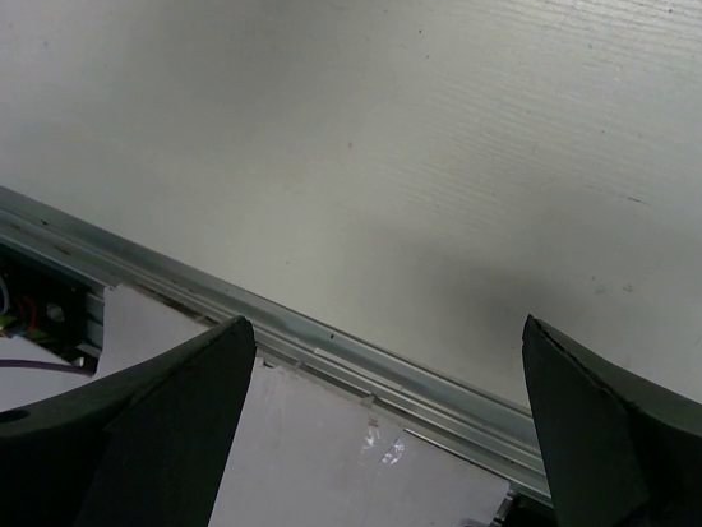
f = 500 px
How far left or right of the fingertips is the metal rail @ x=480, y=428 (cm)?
right by 5.8 cm
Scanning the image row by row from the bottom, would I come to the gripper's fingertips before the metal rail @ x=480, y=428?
no
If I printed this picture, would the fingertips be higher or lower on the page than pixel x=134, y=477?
higher
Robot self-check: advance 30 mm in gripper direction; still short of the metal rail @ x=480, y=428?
yes
